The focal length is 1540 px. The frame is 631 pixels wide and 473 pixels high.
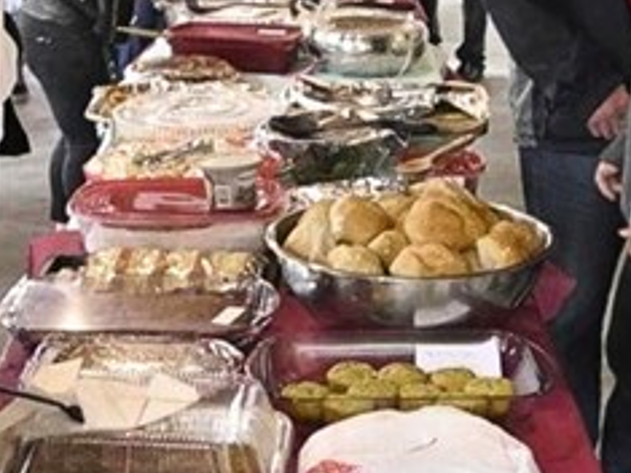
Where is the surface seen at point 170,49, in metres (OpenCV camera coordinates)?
(-0.27, -0.35, 2.93)

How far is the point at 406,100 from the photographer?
2467 millimetres

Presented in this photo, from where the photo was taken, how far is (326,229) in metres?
1.75

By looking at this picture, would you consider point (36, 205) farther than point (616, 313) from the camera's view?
Yes

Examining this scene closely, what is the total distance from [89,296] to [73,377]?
0.23m

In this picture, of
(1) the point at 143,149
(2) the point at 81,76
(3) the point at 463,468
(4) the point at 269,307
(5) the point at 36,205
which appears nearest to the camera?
(3) the point at 463,468

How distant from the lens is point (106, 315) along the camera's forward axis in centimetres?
164

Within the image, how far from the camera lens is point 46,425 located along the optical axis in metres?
1.37

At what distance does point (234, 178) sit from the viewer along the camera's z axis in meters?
1.95

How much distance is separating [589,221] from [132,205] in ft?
2.70

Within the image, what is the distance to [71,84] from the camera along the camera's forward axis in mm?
3441

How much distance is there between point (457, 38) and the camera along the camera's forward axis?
6.54 metres

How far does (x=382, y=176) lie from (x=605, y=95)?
0.49 m

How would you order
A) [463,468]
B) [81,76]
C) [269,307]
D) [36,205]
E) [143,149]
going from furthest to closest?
1. [36,205]
2. [81,76]
3. [143,149]
4. [269,307]
5. [463,468]

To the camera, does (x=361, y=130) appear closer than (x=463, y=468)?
No

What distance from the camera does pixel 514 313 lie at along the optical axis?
171 cm

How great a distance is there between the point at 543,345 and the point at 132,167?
0.74 metres

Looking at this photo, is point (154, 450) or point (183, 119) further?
point (183, 119)

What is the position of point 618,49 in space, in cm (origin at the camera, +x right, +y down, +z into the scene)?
(48, -29, 244)

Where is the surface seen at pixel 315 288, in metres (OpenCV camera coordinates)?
(0.00, 0.06, 1.67)

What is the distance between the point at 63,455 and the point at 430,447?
319 millimetres

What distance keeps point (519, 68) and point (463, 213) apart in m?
0.79

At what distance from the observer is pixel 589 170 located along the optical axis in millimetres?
2440
